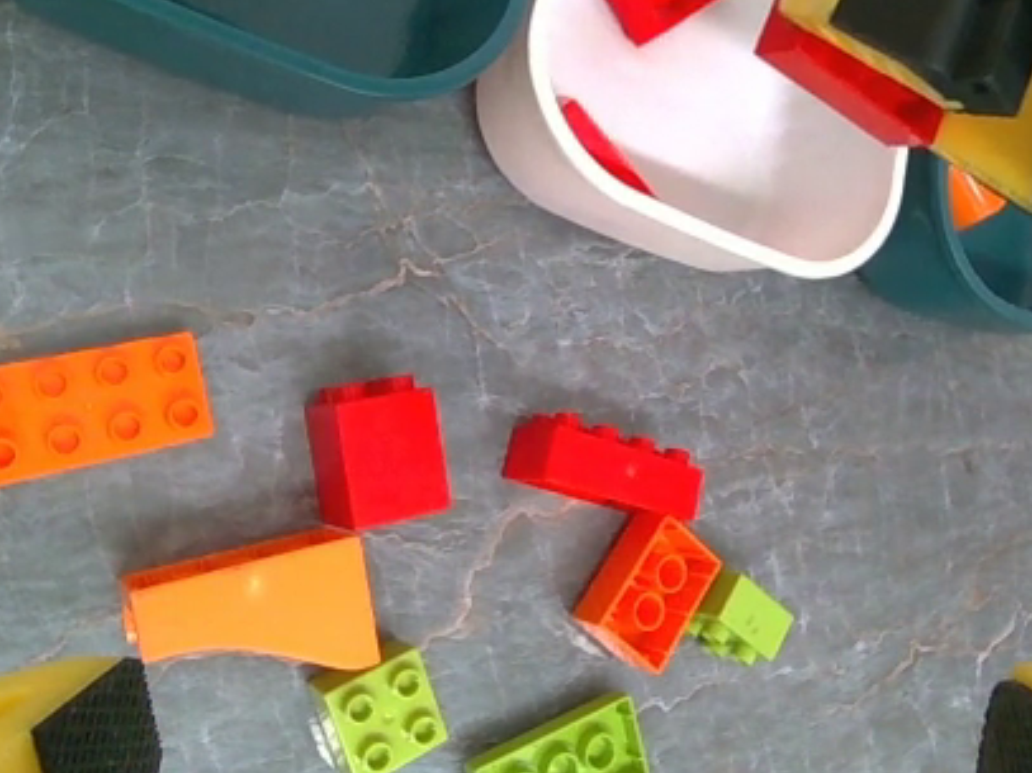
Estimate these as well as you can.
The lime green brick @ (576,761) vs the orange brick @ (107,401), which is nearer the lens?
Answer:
the orange brick
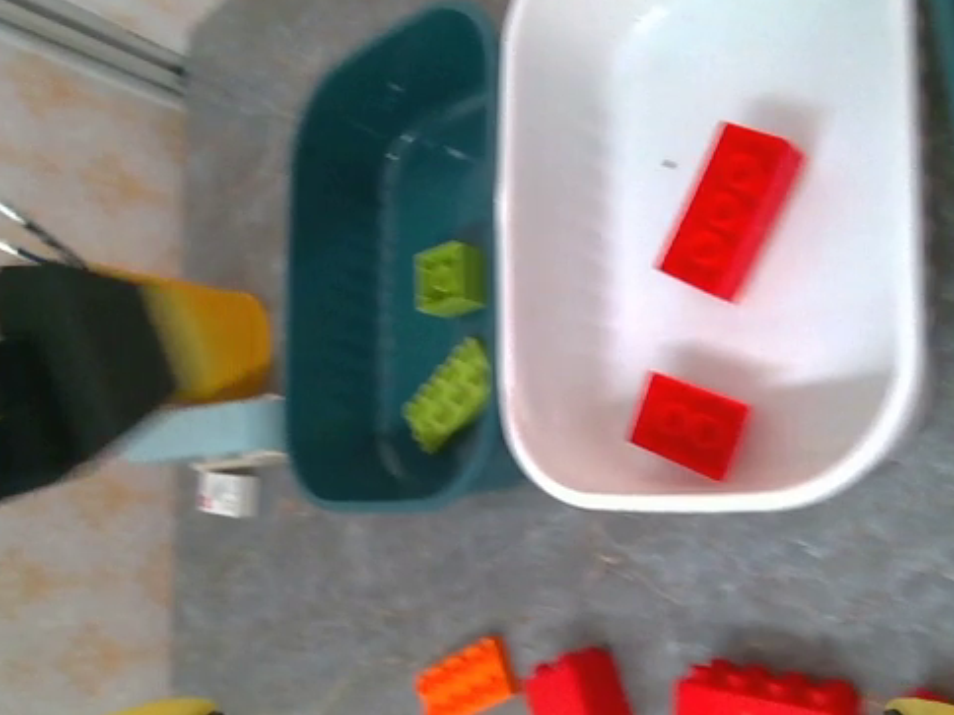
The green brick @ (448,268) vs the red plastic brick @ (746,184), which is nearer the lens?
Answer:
the red plastic brick
